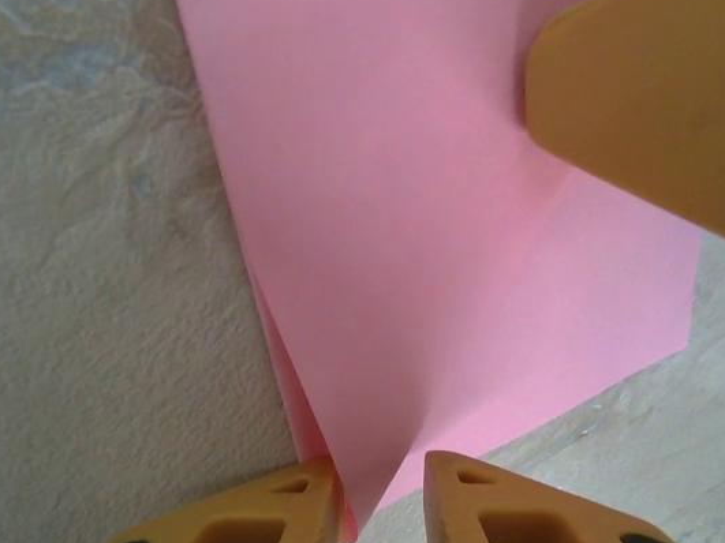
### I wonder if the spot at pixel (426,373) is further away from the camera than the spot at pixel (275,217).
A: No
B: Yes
B

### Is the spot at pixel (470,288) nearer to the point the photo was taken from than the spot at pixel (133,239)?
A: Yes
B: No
B

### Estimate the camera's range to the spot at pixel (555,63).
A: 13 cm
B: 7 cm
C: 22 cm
B

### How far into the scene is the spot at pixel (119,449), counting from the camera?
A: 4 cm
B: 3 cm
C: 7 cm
C

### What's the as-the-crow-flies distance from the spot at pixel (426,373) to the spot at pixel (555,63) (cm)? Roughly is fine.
5 cm

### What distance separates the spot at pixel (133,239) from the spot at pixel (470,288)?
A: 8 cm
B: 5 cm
B

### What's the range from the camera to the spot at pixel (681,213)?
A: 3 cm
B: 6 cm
B

